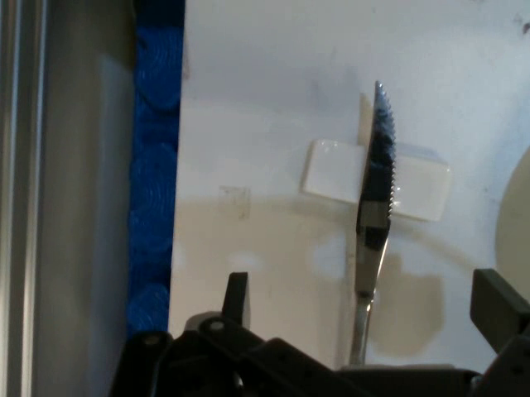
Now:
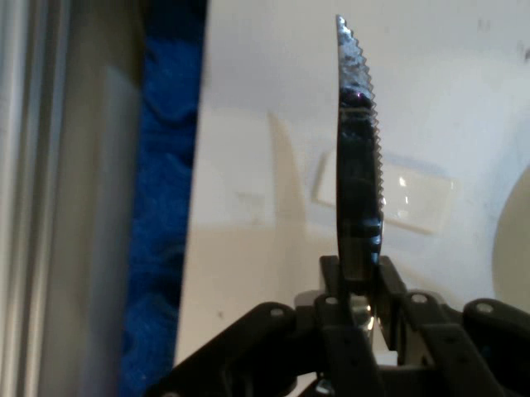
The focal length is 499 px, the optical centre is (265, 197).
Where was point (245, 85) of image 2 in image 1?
[226, 71]
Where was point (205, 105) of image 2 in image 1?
[186, 94]
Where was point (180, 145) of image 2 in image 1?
[174, 133]
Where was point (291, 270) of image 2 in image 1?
[282, 264]
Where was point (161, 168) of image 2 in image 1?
[157, 158]
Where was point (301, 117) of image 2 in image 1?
[287, 103]
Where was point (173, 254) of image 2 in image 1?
hidden
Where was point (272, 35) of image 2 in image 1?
[252, 17]
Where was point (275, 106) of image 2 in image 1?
[258, 92]
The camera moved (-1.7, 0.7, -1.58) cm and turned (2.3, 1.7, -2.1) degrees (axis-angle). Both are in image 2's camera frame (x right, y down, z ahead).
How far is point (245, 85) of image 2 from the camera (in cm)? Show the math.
Same point in image 1: (226, 71)
Lens distortion: small
Without the rotation = (226, 71) rotated by (-2.3, -1.7, 2.1) degrees = (216, 90)
Shift in x = 216 - 245 = -29 px
Pixels from centre = 216 - 265 = -49 px
Depth = (focal length * move right - pixels from centre * move ahead) / shift = (499 * (-1.7) - (-49) * (-1.58)) / (-29) = (-848.3 - 77.42) / (-29) = -925.72 / (-29) = 31.9 cm
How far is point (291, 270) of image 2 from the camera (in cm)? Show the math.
Same point in image 1: (282, 264)
Lens distortion: small
Without the rotation = (282, 264) rotated by (-2.3, -1.7, 2.1) degrees = (264, 285)
Shift in x = 264 - 291 = -27 px
Pixels from centre = 264 - 265 = -1 px
Depth = (focal length * move right - pixels from centre * move ahead) / shift = (499 * (-1.7) - (-1) * (-1.58)) / (-27) = (-848.3 - 1.58) / (-27) = -849.88 / (-27) = 31.5 cm
